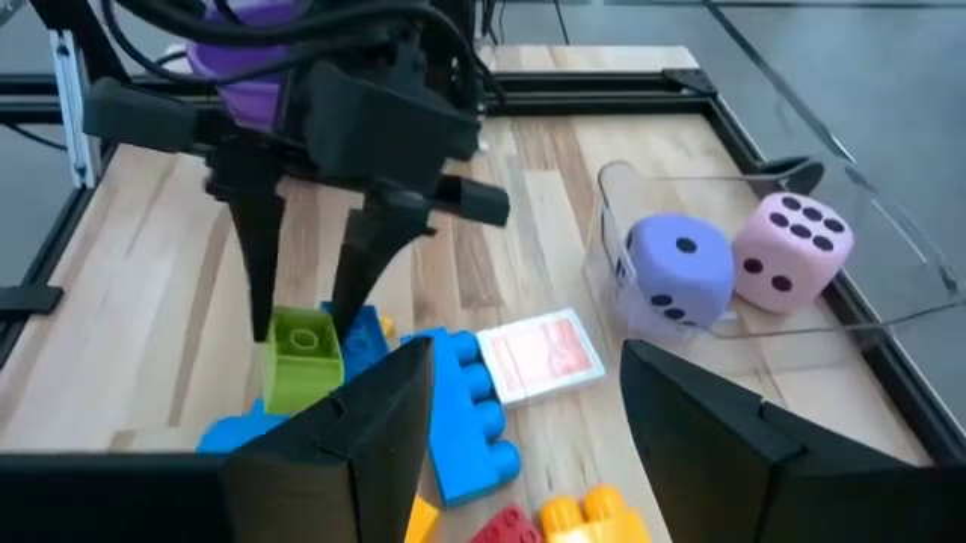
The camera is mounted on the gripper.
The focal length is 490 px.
If the pink die at x=788, y=258 and the pink-white card at x=544, y=355 were packed in a box in reverse order from how the photo shows them, which side would the pink die at x=788, y=258 be on, left or right? Answer: left
In a left-to-right mirrored copy of this picture, which half holds the purple die at x=679, y=270: left or right? Answer: left
Suppose the picture is drawn on a screen starting at its top row. Which shows up first, the pink-white card at x=544, y=355 or the purple die at x=679, y=270? Answer: the purple die
If a pointer moved straight across the picture from right to left, would it pass the pink-white card at x=544, y=355 before the pink die at x=788, y=258? Answer: no
